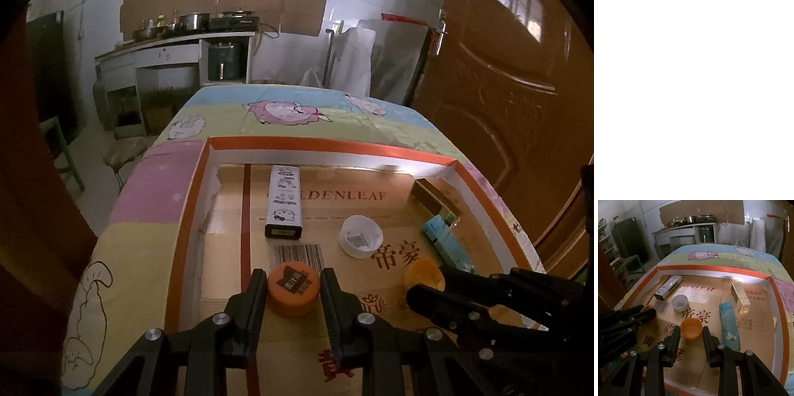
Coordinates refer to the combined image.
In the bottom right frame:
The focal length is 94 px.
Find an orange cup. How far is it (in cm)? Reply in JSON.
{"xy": [691, 328], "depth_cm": 12.5}
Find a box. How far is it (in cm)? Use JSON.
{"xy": [715, 268], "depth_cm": 19.6}
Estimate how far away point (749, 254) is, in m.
0.301
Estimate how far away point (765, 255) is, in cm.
29.5
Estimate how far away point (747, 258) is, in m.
0.275
